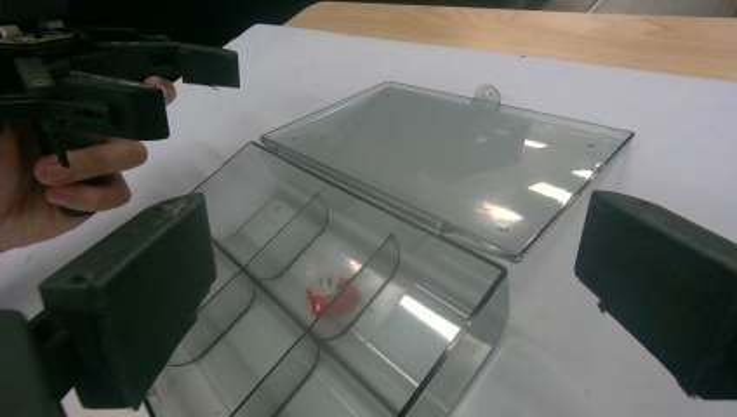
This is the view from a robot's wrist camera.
<question>Work out how far the spot at pixel <186, 365> is from the spot at pixel <167, 313>. Answer in cm.</question>
<answer>16.6 centimeters</answer>
<question>Which is closest to the camera between the spot at pixel <409, 247> and the spot at pixel <167, 313>?</question>
<answer>The spot at pixel <167, 313></answer>
<question>Say which is nearer to the lens: the spot at pixel <689, 146> or the spot at pixel <320, 46>.</question>
<answer>The spot at pixel <689, 146></answer>
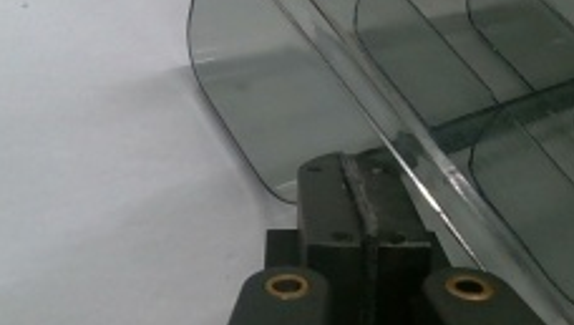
<question>Work out how far the spot at pixel <1, 44> is from the spot at pixel <310, 311>. Answer in cm.</question>
<answer>12.0 centimeters</answer>
<question>Which is closest to the camera between the spot at pixel <310, 311> and the spot at pixel <210, 23>?</question>
<answer>The spot at pixel <310, 311></answer>
<question>Say which is nearer to the lens: the spot at pixel <124, 149> or the spot at pixel <545, 187>.</question>
<answer>The spot at pixel <124, 149></answer>
